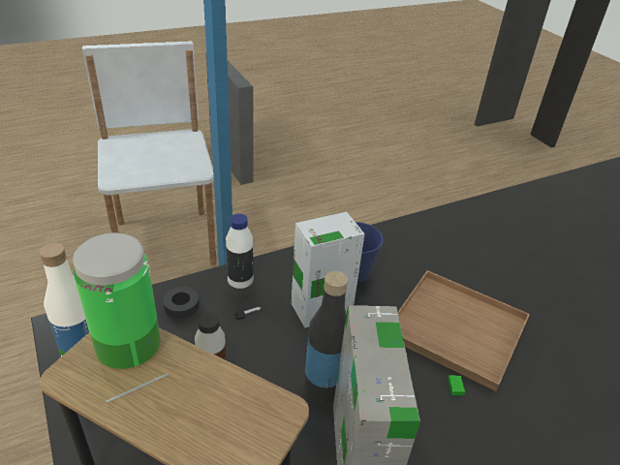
1. Is the jar seen at (117, 299) less than 0.2 m away from where the picture was taken?
no
2. Which is at less depth: the block seen at (455, 385) or the spot at (410, 383)?
the spot at (410, 383)
3. Could you tell me how far apart the block seen at (455, 385) and the jar seen at (117, 299) really are? Report lengths in metres.
approx. 0.551 m
4. How much is the distance from the spot at (467, 325) to the box seen at (322, 257)? Report lengths in metres.
approx. 0.309 m
5. Check whether the distance from the camera to the spot at (100, 390) exceeds 0.4 m.
yes
6. Please tell me the depth of the tray seen at (461, 328) as seen from the camera. Report lengths in metres.
approx. 0.973 m
